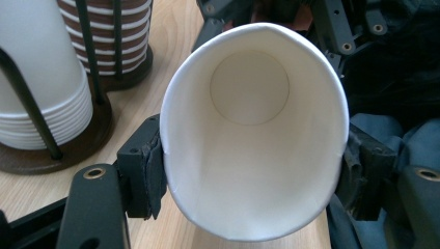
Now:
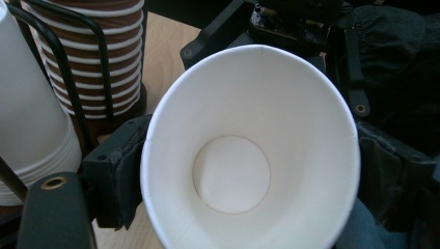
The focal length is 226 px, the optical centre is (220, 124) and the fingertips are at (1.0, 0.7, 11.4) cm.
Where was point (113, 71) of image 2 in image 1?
[125, 24]
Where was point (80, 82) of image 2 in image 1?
[94, 35]
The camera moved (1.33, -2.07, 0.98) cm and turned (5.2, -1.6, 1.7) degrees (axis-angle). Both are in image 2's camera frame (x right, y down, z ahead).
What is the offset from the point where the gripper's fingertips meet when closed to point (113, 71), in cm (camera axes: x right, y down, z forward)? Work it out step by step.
Match in image 1: (125, 24)
Lens distortion: small
With the camera's turn undone = (125, 24) rotated by (-5.2, 1.6, -1.7) degrees = (133, 51)
Disparity in x = 133 − 113 = 20 px
Pixels from centre = 133 − 220 = -87 px
Depth = (focal length × move right − pixels from centre × move ahead) ÷ disparity = (226 × 1.33 − (-87) × 0.98) ÷ 20 = (300.58 − (-85.26)) ÷ 20 = 385.84 ÷ 20 = 19.3 cm
Right of the camera = (x − centre x) × depth ÷ focal length = (113 − 220) × 19.3 ÷ 226 = -9.1 cm
Down from the camera = (y − centre y) × depth ÷ focal length = (71 − 124) × 19.3 ÷ 226 = -4.5 cm
From the fingertips = (right, down, depth) − fingertips = (-9.1, -4.5, 19.3) − (1.0, 0.7, 11.4) = (-10.1, -5.2, 7.9) cm
Would closing now pinch that exact spot? no
